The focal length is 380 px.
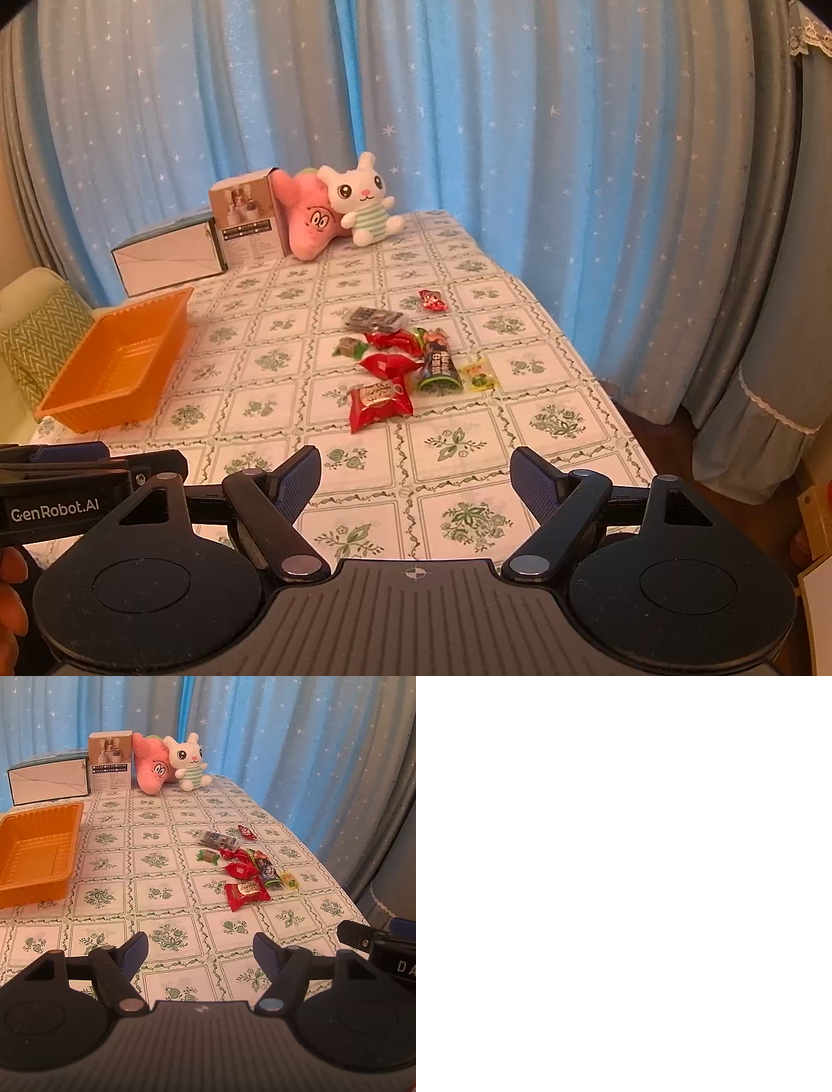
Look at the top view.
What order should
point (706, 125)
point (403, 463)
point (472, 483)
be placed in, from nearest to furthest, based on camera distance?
point (472, 483)
point (403, 463)
point (706, 125)

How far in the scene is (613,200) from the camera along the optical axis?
89.6 centimetres

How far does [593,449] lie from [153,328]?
0.671 m

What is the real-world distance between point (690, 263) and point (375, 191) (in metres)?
0.899

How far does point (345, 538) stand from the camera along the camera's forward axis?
0.283 meters

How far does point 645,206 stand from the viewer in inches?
34.98

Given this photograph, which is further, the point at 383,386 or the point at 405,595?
the point at 383,386

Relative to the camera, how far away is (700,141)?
2.298 feet

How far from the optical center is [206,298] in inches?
26.09

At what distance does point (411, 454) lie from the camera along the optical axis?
0.347 metres

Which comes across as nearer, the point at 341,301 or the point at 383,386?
the point at 383,386

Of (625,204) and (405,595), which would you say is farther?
(625,204)

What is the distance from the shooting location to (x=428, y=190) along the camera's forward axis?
35.90 inches

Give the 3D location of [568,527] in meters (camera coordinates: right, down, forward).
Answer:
(0.030, 0.033, 0.067)

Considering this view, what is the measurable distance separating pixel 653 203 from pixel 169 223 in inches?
49.45

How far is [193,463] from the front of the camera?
13.92 inches

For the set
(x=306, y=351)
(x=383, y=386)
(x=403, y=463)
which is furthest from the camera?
(x=306, y=351)

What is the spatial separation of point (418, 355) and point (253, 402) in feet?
0.657

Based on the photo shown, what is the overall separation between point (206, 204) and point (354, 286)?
74.0 centimetres

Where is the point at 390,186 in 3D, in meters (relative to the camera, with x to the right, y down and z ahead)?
(-0.061, -0.428, 0.894)

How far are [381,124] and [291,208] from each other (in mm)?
306

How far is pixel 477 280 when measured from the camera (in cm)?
59.7

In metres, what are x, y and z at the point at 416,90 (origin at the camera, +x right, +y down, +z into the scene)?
(0.003, -0.621, 0.742)
